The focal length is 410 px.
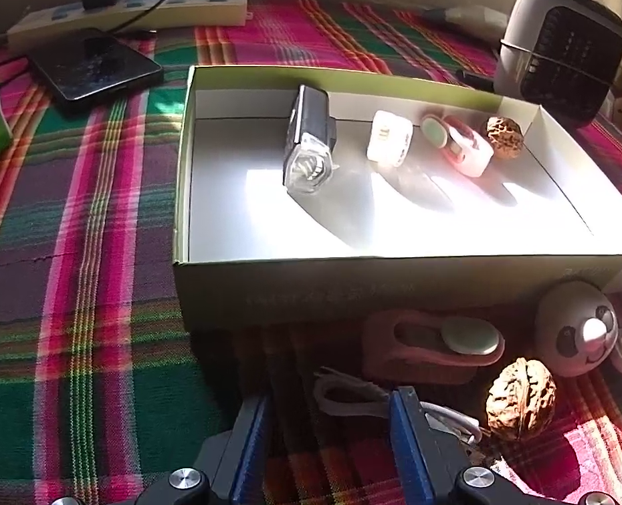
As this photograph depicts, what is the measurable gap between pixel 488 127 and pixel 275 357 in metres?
0.201

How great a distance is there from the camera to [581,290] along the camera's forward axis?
0.154 metres

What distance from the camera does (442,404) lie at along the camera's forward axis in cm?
13.6

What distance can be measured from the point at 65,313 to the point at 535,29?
0.368 meters

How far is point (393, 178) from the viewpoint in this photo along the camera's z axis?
217mm

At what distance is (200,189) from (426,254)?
111mm

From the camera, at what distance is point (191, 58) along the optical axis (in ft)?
0.968

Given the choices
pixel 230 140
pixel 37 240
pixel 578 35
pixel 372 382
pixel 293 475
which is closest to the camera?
pixel 293 475

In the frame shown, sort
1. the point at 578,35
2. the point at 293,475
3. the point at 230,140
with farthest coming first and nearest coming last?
the point at 578,35, the point at 230,140, the point at 293,475

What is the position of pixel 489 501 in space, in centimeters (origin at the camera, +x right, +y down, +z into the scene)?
(3.4, 4.7, 6.3)

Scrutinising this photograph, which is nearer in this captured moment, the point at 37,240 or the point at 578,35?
the point at 37,240

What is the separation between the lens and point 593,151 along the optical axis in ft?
1.059

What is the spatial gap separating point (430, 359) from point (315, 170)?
0.101 m

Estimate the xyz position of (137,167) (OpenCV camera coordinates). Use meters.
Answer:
(-0.090, -0.046, 0.198)

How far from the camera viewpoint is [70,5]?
13.38 inches

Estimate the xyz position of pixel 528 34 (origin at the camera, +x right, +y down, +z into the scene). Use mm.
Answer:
(175, -186, 273)

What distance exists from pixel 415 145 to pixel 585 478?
0.671ft

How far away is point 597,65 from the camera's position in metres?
0.277

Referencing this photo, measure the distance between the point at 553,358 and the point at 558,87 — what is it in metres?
0.271

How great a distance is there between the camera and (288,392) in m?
0.132

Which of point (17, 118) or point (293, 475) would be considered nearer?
point (293, 475)

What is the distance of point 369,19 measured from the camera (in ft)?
1.502
